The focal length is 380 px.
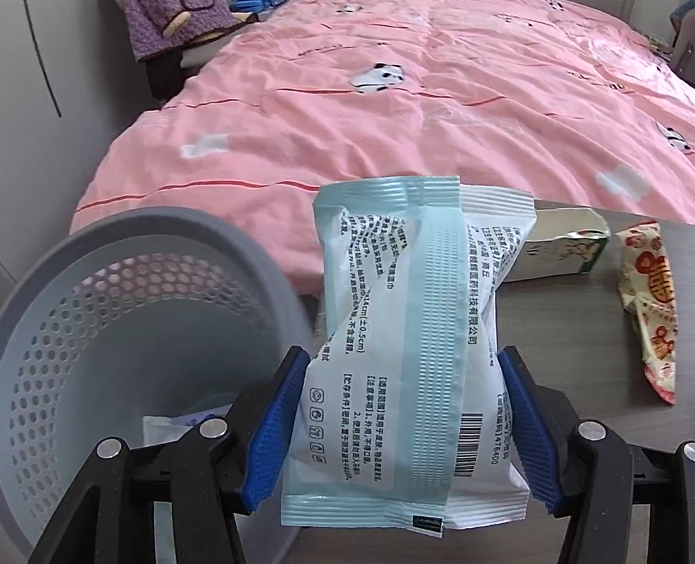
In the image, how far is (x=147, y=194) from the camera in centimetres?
43.7

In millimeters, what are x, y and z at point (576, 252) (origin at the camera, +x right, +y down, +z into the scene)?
(140, -18, 200)

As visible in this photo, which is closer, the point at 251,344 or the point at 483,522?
the point at 483,522

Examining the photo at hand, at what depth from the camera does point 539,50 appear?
70.9 centimetres

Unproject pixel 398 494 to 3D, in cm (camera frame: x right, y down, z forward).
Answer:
(1.2, 5.8, 8.9)

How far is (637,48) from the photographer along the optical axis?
1004mm

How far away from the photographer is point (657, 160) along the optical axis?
0.39 m

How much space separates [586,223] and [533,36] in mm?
966

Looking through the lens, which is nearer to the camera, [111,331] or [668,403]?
[668,403]

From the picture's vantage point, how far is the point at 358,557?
0.446ft

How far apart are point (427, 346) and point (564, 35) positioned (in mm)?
1430

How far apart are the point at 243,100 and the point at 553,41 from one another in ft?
2.90

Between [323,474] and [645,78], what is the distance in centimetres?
120.4

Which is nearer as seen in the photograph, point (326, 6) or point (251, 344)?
point (251, 344)

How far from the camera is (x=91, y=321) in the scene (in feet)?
0.89

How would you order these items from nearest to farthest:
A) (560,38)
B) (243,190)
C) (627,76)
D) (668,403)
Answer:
1. (668,403)
2. (243,190)
3. (627,76)
4. (560,38)

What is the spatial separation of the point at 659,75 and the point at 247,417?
142.8 cm

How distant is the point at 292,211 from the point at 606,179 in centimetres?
38.8

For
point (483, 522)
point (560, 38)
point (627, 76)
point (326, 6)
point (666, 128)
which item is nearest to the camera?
point (483, 522)

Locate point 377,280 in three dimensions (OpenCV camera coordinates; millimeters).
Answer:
(8, 0, 96)

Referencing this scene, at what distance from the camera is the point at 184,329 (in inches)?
12.49

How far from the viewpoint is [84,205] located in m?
0.49

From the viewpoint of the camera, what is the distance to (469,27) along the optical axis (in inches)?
32.43
